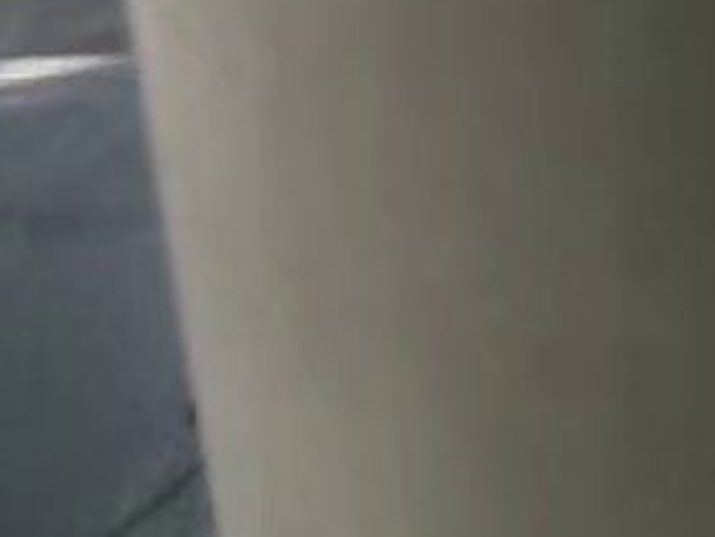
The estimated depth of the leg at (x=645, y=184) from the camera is 42 mm.
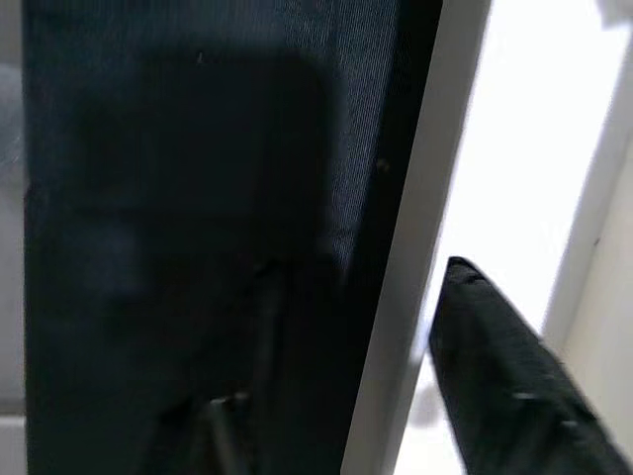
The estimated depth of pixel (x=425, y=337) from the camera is 85 mm.
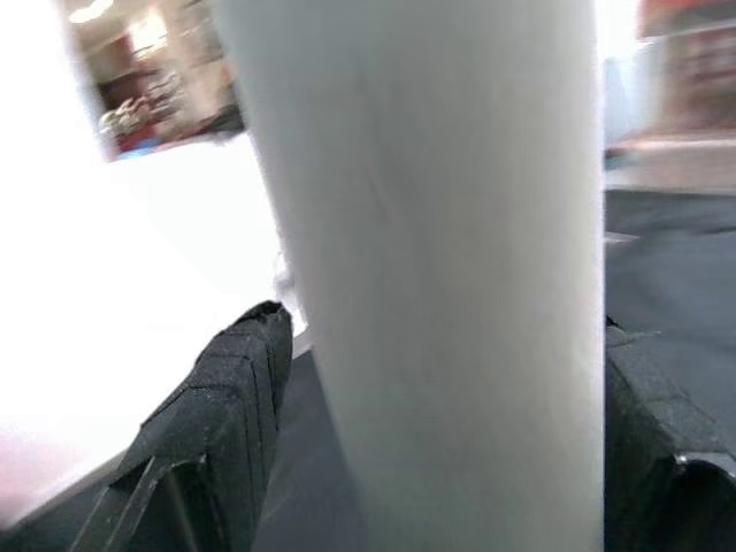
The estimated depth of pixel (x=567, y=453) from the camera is 59 mm.
